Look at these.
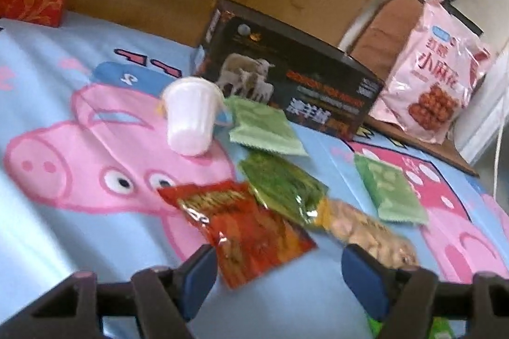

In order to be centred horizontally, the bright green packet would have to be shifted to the left.
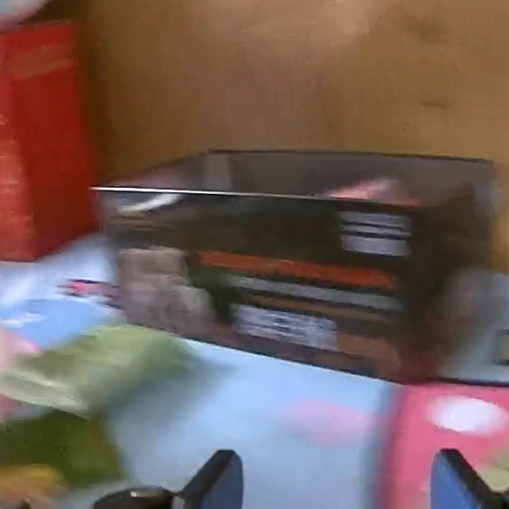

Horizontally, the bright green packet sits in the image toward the left.
